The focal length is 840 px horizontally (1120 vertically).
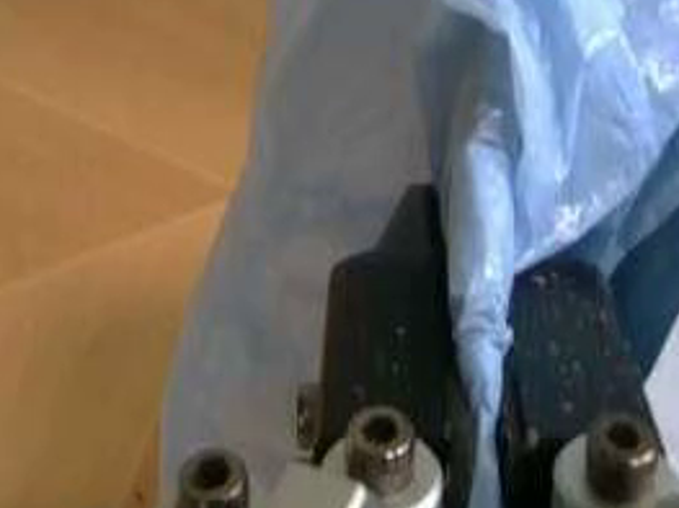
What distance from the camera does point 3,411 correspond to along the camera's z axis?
0.446 meters

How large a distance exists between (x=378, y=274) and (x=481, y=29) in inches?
1.10

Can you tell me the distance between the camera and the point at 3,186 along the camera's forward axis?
1.661ft

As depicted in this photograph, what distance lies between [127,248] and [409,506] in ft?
1.411

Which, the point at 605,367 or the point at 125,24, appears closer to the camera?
the point at 605,367

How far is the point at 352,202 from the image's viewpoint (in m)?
0.136

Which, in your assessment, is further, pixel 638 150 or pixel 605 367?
pixel 638 150

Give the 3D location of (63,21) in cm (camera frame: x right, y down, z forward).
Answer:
(-18.4, -11.7, 56.8)

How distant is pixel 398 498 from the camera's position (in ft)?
0.293

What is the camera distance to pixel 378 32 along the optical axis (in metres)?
0.132

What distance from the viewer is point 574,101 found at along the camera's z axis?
0.387 ft

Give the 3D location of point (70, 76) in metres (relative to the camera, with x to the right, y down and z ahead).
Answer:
(-0.172, -0.087, 0.549)

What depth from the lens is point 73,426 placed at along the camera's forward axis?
447 mm

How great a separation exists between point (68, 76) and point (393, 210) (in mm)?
471

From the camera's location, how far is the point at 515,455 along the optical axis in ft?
0.312

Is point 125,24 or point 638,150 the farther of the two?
point 125,24

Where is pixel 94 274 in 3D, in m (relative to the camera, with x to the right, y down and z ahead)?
(-0.140, 0.009, 0.488)

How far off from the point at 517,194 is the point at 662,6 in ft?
0.127

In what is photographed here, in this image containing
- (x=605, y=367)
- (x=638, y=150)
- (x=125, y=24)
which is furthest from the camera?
(x=125, y=24)

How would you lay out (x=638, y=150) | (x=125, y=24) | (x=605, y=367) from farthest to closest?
(x=125, y=24), (x=638, y=150), (x=605, y=367)

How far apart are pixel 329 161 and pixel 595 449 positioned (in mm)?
66

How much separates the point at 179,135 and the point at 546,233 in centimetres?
44.5

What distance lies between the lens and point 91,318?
476mm
